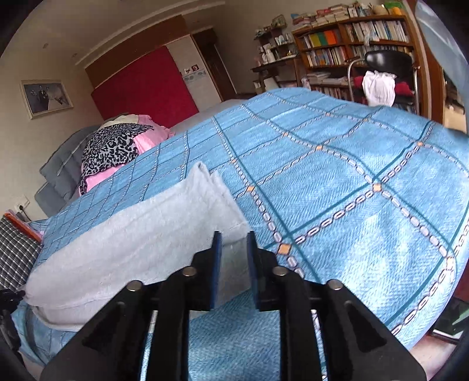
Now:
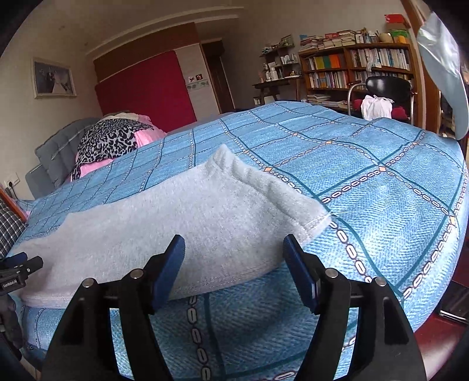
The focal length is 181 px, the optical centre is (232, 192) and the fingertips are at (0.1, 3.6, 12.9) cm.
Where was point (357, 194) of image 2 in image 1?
[337, 230]
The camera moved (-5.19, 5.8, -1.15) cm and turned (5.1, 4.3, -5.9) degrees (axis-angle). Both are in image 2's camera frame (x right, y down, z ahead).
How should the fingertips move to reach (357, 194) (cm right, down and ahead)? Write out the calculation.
Same point in image 1: (337, 230)
Lens distortion: too large to triangulate
Depth by eye: about 16.4 cm
Right of the camera: about 13.7 cm
Down from the camera: about 0.2 cm
Offset = (right, down, depth) - fingertips = (13.7, 0.2, 16.4) - (0.1, 3.6, 12.9) = (13.6, -3.4, 3.5) cm
Would closing now pinch that exact spot? no
